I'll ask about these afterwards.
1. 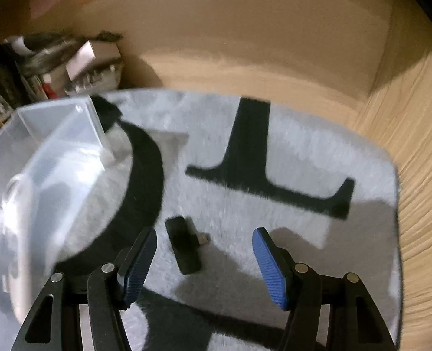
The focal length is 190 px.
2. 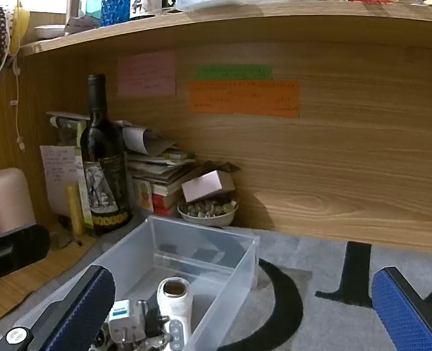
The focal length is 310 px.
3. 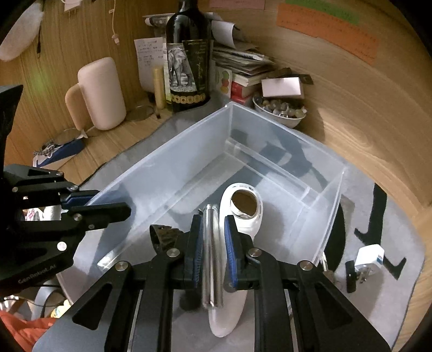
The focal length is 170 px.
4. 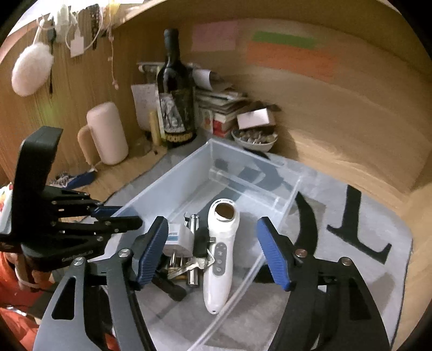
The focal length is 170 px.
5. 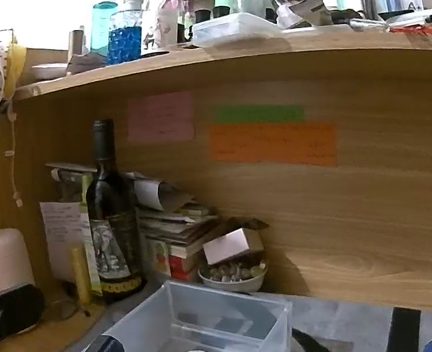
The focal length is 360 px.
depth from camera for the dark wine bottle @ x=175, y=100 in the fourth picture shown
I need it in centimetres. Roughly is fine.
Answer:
29 cm from the camera.
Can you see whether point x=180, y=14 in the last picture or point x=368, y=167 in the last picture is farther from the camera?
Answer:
Point x=368, y=167 in the last picture is the farther one.
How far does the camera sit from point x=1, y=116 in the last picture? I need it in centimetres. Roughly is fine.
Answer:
50 cm or so.
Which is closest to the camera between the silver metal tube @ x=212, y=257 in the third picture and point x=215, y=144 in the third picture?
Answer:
Should be the silver metal tube @ x=212, y=257 in the third picture.
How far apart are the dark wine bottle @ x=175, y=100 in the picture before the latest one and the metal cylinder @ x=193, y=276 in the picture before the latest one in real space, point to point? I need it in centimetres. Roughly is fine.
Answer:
Around 29 cm, point to point.
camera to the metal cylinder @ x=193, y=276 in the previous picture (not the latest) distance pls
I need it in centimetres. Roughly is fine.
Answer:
17 cm from the camera.
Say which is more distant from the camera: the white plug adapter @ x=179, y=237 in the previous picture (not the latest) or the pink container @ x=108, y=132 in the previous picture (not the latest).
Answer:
The pink container is deeper.
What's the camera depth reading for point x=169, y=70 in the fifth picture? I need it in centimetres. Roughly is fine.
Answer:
Depth: 39 cm.
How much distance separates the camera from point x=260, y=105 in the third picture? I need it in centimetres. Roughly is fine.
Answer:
Approximately 28 cm.
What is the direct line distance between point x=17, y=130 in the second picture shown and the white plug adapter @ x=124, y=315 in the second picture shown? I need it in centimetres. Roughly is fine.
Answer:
approx 42 cm
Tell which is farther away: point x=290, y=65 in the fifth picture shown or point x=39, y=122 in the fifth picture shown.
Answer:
Point x=39, y=122 in the fifth picture shown is further.
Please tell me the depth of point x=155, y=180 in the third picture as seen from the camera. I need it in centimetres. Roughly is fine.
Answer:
Maybe 16 cm.
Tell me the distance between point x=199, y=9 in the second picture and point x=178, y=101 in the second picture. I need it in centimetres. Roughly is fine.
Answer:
It comes to 30 cm.
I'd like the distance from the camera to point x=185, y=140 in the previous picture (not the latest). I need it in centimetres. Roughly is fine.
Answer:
Somewhere near 35 cm.
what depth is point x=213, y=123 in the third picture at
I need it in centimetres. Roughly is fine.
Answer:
Approximately 19 cm.
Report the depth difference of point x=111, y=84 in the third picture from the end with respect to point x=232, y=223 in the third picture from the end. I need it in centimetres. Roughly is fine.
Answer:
Approximately 13 cm.
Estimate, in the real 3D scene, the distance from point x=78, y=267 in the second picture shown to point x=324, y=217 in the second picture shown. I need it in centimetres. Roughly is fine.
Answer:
Just about 43 cm.
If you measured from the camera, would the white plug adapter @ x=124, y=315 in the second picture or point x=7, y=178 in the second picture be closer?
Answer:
The white plug adapter @ x=124, y=315 in the second picture is closer to the camera.
